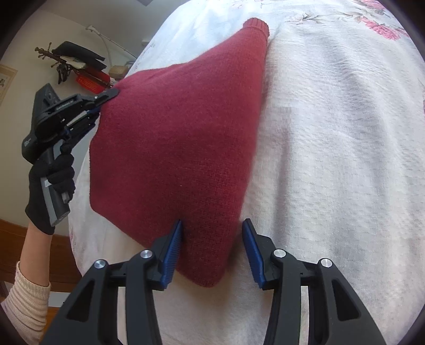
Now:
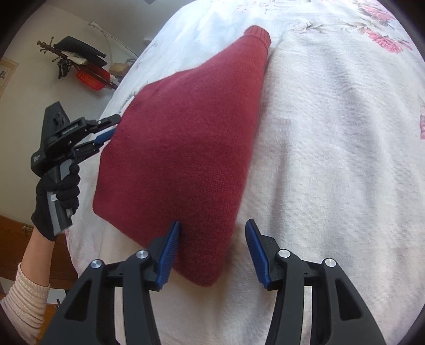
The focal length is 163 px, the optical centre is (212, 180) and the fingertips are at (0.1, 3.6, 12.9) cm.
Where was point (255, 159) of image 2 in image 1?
[256, 150]
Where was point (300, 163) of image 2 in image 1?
[303, 151]
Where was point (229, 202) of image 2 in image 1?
[234, 197]
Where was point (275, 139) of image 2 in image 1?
[276, 127]
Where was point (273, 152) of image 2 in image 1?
[274, 142]
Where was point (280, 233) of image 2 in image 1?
[286, 226]
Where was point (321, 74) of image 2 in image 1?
[319, 62]
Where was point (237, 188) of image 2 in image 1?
[242, 182]
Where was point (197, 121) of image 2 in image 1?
[199, 112]
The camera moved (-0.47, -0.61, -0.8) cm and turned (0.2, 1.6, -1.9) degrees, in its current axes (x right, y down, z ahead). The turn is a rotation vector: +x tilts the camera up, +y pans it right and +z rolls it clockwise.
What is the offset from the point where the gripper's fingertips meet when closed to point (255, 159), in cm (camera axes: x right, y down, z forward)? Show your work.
Same point in image 1: (256, 150)
Lens distortion: small
Corrected for the turn = (256, 150) rotated by (-0.2, -1.6, 1.9) degrees = (252, 152)
Disparity in y = 152 - 159 = -7 px, too small to triangulate
Estimated depth ≈ 15.3 cm
Right of the camera = (x - centre x) * depth / focal length = (255 - 212) * 15.3 / 163 = 4.0 cm
Down from the camera = (y - centre y) * depth / focal length = (159 - 180) * 15.3 / 163 = -2.0 cm
From the fingertips = (right, down, depth) - fingertips = (4.0, -2.0, 15.3) - (0.1, 3.6, 12.9) = (3.9, -5.6, 2.4) cm
Is that point where the fingertips would close? no
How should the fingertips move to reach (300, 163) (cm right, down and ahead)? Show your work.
Same point in image 1: (303, 151)
Lens distortion: too large to triangulate
Estimated depth ≈ 12.9 cm
Right of the camera ≈ 7.8 cm
Down from the camera ≈ -1.5 cm
From the fingertips = (right, down, depth) - fingertips = (7.8, -1.5, 12.9) - (0.1, 3.6, 12.9) = (7.7, -5.1, 0.0) cm
Is that point where the fingertips would close? no
